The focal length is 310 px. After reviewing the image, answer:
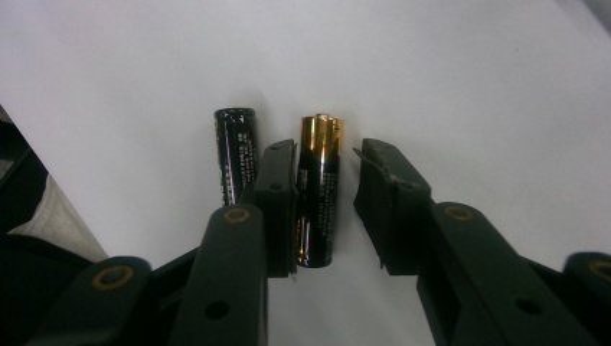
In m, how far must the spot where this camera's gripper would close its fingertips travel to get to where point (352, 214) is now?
0.012

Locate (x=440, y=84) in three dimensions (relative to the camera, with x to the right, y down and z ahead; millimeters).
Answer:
(45, -29, 104)

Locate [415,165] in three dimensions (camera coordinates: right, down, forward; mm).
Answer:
(38, -3, 108)

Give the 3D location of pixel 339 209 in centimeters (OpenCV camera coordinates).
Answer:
(1.3, 1.3, 11.4)

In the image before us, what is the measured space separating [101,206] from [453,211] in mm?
132

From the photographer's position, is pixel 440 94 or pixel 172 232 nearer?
pixel 440 94

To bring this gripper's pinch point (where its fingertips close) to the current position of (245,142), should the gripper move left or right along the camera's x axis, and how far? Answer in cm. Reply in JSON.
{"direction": "left", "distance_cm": 2.8}

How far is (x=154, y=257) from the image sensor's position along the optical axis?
0.418 ft

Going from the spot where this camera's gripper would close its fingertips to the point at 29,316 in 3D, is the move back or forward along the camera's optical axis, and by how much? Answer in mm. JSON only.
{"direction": "forward", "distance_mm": 122}

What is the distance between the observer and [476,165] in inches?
4.13

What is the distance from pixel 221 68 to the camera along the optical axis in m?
0.115

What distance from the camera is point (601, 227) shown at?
0.101 metres

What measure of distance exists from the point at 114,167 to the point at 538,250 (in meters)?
0.159

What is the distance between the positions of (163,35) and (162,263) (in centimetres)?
8.9

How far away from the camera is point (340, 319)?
11.8 centimetres

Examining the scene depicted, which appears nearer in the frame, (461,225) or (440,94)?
(461,225)

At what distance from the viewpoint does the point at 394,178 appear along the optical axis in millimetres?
75

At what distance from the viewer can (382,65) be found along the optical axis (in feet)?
0.348

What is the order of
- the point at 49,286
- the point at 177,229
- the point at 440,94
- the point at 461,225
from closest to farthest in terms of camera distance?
the point at 461,225
the point at 440,94
the point at 177,229
the point at 49,286

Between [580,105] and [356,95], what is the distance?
0.070 metres

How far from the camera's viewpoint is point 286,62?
111mm

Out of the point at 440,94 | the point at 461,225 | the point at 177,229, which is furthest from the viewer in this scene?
the point at 177,229

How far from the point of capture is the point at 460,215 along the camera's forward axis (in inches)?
2.70

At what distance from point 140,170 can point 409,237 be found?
105mm

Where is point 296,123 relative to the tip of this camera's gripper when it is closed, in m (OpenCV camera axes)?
(-0.012, -0.024, 0.001)

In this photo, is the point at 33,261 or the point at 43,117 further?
the point at 33,261

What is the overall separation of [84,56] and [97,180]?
5.0 centimetres
